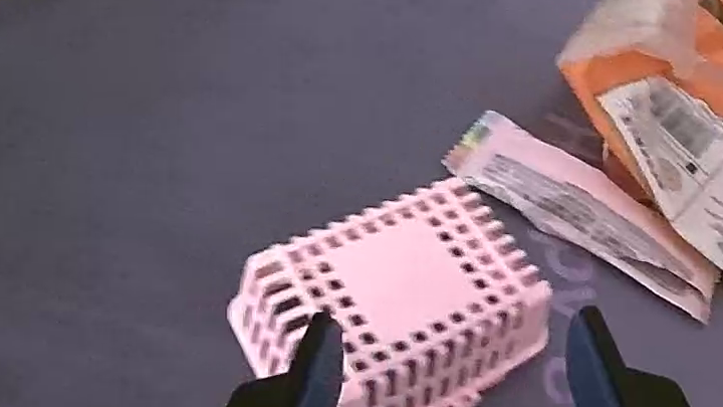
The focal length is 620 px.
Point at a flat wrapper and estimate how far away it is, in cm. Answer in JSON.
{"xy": [573, 206], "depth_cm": 22.8}
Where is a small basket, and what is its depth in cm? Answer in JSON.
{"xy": [392, 308], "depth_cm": 15.2}
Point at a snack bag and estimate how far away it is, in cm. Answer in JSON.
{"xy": [718, 151], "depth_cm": 24.2}
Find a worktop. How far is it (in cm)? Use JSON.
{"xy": [75, 182], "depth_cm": 18.5}
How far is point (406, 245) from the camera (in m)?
0.165
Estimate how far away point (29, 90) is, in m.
0.203
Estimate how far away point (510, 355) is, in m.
0.175
